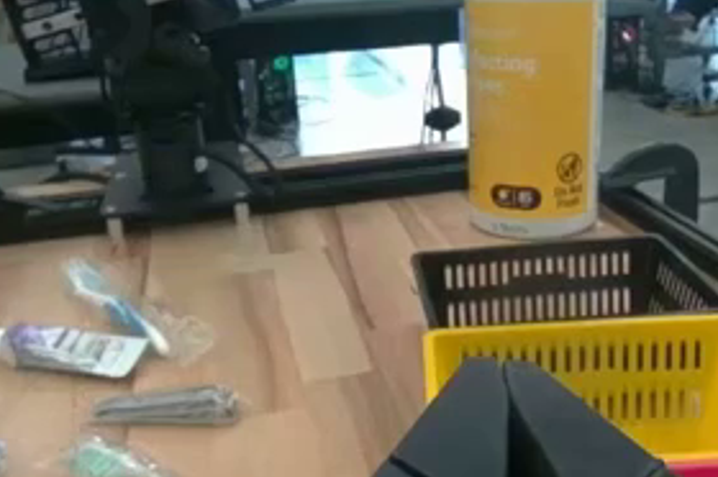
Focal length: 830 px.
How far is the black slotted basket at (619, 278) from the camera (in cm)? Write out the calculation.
True size ≈ 16.2 cm
Opposite edges: (418, 290), (699, 272)
Size in pixels = sqrt((699 - 418)^2 + (290 - 272)^2) = 282 px
Depth = focal length * true size / size in pixels = 830 * 16.2 / 282 = 47.7 cm
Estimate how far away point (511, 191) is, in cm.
64.7
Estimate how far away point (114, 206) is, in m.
0.70
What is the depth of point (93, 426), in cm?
43.1
